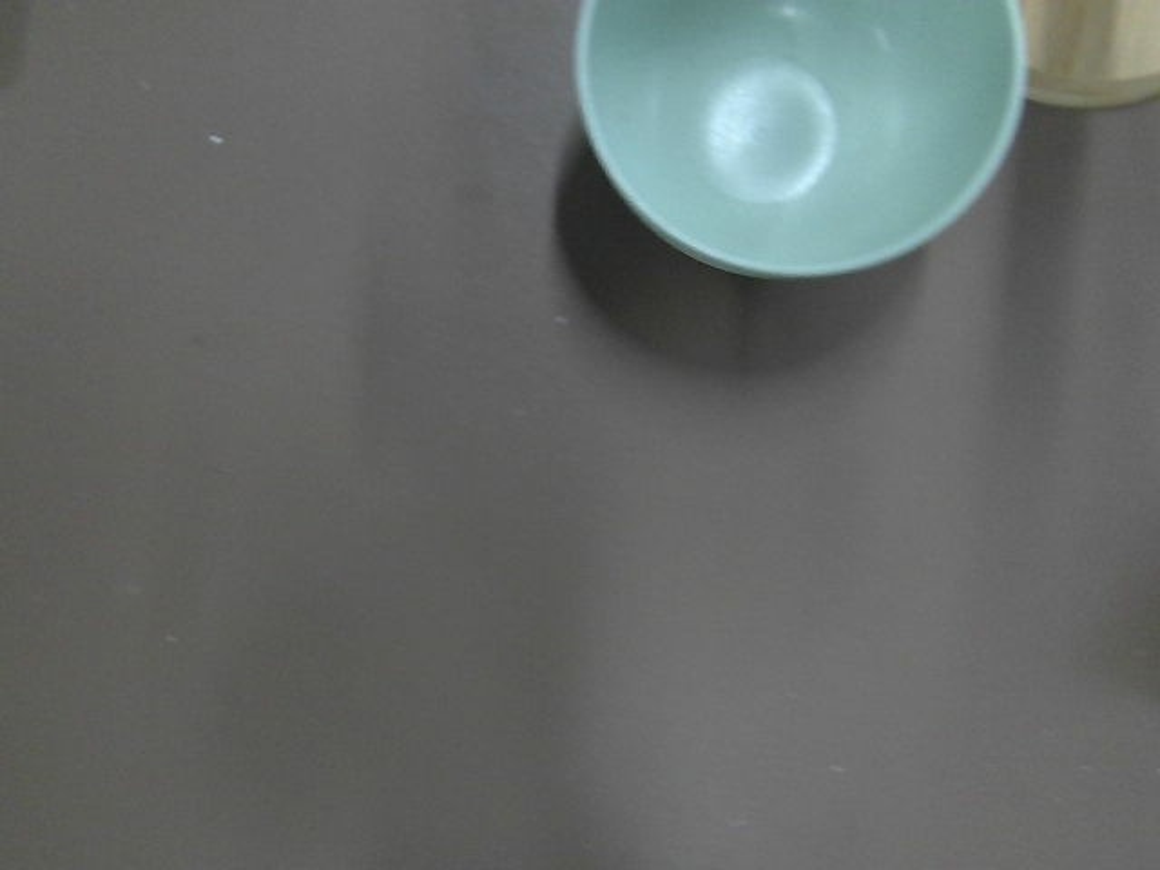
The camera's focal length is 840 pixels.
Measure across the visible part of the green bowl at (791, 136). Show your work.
True size ≈ 12.6 cm
Opposite edges: (589, 138), (1012, 138)
Apparent size = 1012 - 589 = 423 px
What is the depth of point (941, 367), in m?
0.303
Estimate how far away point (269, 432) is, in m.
0.304
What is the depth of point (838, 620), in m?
0.298
